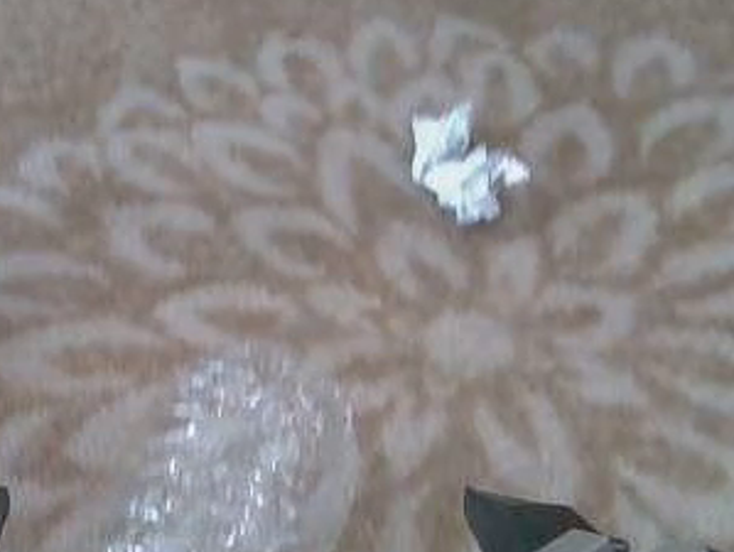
**Question:** Let me know the depth of the point at [276, 69].
**Answer:** About 47 cm from the camera.

**Question:** Of the two, the point at [276, 89] and the point at [101, 226], which is closest to the camera?
**Answer:** The closer one is the point at [101, 226].

**Question:** Any idea how far the point at [101, 226] is from the point at [339, 246]?
**Answer:** ~10 cm

**Question:** Measured from the camera, is the point at [82, 33] farther than the point at [283, 347]? Write 1 for yes and 0 for no.
**Answer:** 1

**Question:** which is nearer, the point at [94, 504] or the point at [339, 246]
**Answer:** The point at [94, 504] is closer.

**Question:** The point at [82, 33] and the point at [276, 69]: distance?
**Answer:** Approximately 11 cm.

**Question:** How far off is the point at [94, 504] from the point at [283, 347]?
**Answer:** Straight line: 9 cm.

